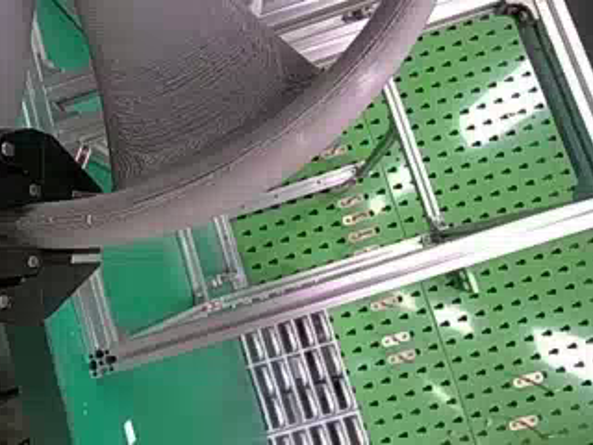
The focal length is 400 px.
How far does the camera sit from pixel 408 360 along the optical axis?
1118 mm

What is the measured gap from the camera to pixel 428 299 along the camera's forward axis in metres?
1.135

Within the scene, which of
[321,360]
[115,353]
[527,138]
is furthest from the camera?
[527,138]

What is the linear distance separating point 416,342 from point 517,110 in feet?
2.354

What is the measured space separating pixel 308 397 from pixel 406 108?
32.87 inches

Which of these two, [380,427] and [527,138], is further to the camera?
[527,138]

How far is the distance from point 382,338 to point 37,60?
1027 millimetres

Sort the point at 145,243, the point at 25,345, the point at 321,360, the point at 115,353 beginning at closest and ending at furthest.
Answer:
1. the point at 25,345
2. the point at 115,353
3. the point at 145,243
4. the point at 321,360

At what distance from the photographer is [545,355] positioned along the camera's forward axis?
1.126 metres

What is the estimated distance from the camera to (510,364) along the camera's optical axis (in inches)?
44.17

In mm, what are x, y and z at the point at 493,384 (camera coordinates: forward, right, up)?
(1115, 528, -437)

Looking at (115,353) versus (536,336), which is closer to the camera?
(115,353)

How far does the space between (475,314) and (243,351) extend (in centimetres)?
64.2

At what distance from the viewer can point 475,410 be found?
1.108 meters

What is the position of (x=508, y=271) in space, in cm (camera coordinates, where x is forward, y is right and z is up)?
(114.5, 57.8, -13.5)

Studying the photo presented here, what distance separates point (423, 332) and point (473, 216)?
0.353 m

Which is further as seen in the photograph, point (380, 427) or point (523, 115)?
point (523, 115)

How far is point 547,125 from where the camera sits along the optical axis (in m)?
1.189

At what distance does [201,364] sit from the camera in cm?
60.3

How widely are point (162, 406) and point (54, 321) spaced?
0.190 m

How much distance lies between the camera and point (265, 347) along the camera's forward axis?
96.2cm

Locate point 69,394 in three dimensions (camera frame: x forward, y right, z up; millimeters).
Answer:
(262, -158, -119)

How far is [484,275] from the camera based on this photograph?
1143 millimetres
